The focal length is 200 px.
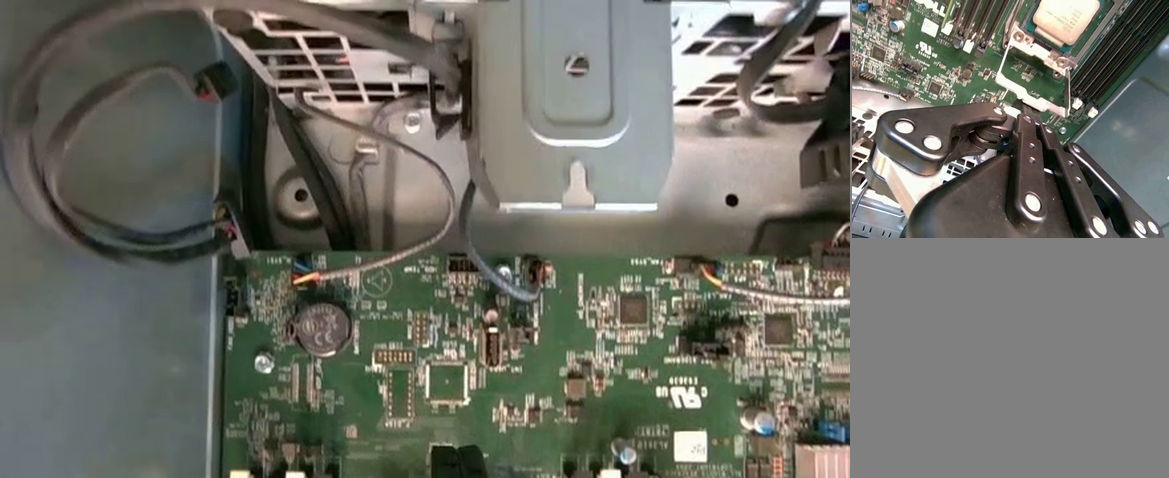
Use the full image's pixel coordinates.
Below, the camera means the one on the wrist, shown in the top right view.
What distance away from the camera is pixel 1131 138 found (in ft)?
0.535

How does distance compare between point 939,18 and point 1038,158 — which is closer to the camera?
point 1038,158

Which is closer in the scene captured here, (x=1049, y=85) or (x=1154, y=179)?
(x=1154, y=179)

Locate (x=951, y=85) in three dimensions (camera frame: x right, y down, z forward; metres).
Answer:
(-0.060, -0.034, 0.200)

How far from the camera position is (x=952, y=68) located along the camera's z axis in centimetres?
19.1

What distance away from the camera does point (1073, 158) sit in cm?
10.4

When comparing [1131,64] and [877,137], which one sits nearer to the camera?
[877,137]

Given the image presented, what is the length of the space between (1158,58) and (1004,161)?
0.175 m

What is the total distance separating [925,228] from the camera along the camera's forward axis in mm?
47

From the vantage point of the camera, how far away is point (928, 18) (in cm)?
16.8

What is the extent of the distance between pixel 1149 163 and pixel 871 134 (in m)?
0.270

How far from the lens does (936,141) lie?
0.234 feet

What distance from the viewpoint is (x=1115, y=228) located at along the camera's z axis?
0.281ft

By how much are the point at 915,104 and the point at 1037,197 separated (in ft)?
0.679

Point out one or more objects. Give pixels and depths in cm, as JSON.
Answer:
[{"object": "cpu cover", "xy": [1036, 51], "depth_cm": 17.5}]

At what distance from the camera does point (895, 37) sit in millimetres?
176

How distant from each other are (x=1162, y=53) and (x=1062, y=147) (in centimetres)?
13.4

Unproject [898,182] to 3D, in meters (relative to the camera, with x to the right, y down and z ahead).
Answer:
(-0.037, 0.022, 0.065)
